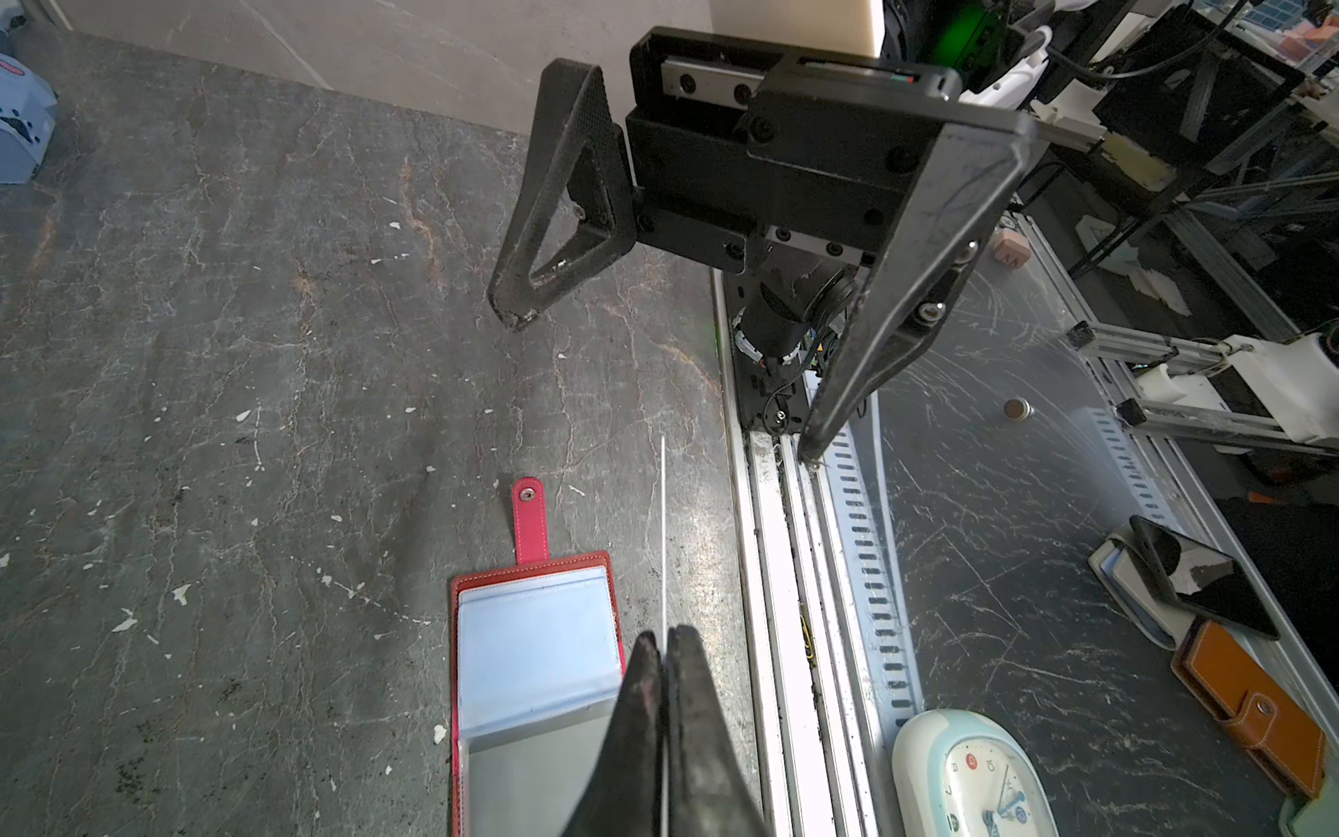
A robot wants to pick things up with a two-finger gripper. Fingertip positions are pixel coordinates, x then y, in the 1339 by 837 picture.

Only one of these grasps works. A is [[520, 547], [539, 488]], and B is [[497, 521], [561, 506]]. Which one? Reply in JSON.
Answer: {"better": "B", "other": "slips"}

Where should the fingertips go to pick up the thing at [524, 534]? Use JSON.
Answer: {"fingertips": [[498, 520], [560, 512]]}

